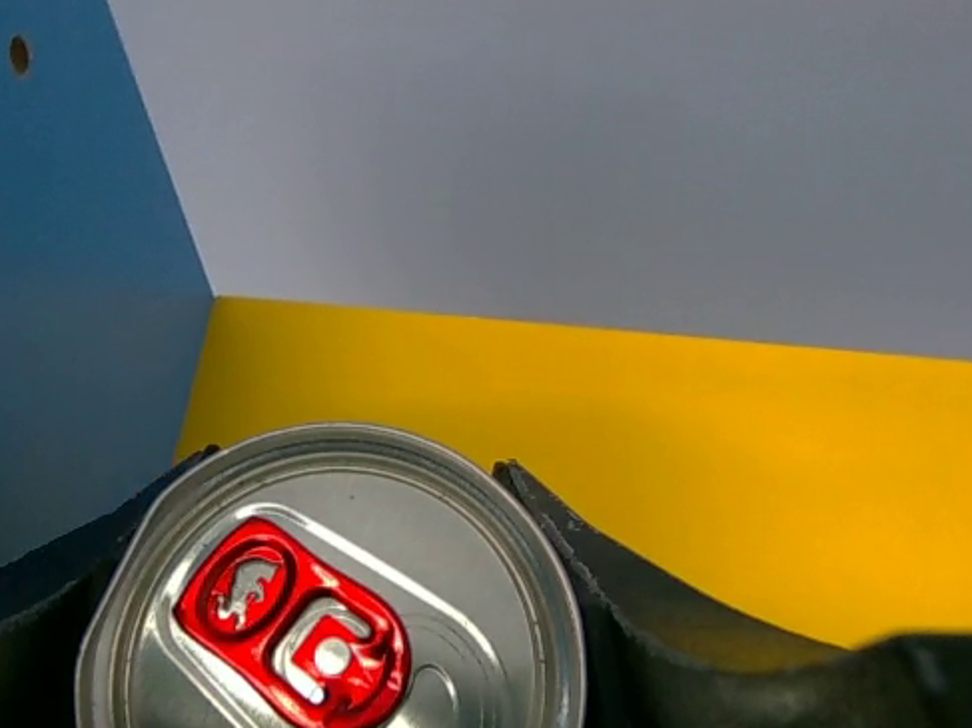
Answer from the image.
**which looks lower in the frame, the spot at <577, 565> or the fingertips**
the spot at <577, 565>

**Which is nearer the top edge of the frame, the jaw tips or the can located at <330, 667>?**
the jaw tips

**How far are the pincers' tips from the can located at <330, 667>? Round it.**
approx. 7 centimeters

